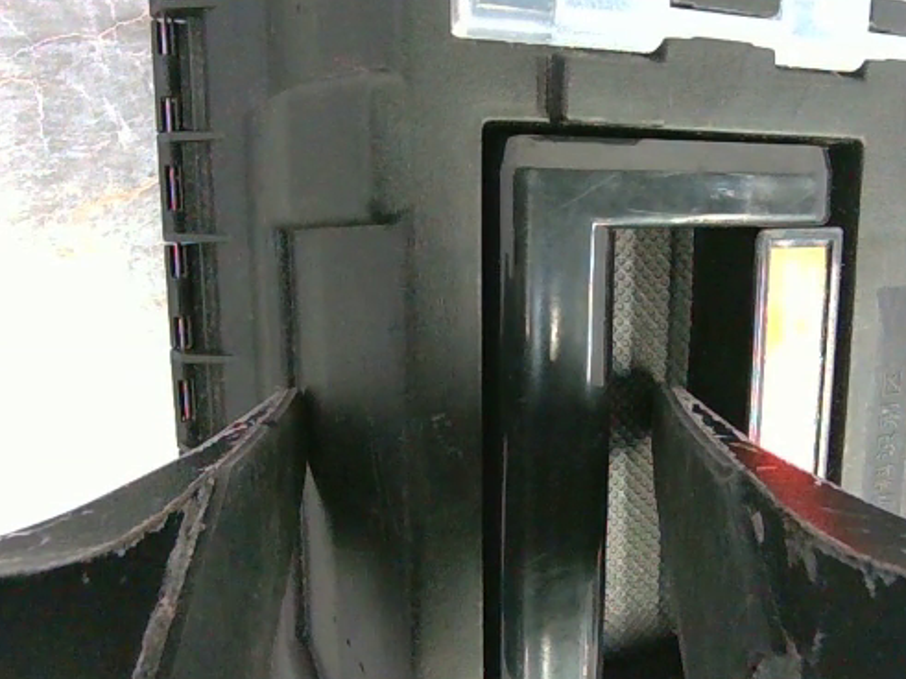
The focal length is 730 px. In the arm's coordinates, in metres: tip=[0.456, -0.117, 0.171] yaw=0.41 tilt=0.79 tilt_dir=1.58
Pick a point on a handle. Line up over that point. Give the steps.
Handle: pixel (554, 423)
Where the gripper would land: (481, 409)
Gap right in the picture ≈ 0.000 m
Gap up in the picture ≈ 0.007 m
Picture right, in the arm's axes = (cos(yaw), sin(yaw)) = (cos(0.41), sin(0.41)) = (0.917, 0.399)
Picture up, in the arm's axes = (-sin(yaw), cos(yaw)) = (-0.399, 0.917)
Move = gap right × picture right + gap up × picture up = 0.000 × (0.917, 0.399) + 0.007 × (-0.399, 0.917) = (-0.003, 0.006) m
New position = tip + move = (0.456, -0.117) + (-0.003, 0.006) = (0.453, -0.111) m
Length of the move = √((-0.003)² + 0.006²) = 0.007 m
Lined up before the move (within 0.02 m)? 0.007 < 0.02, so yes
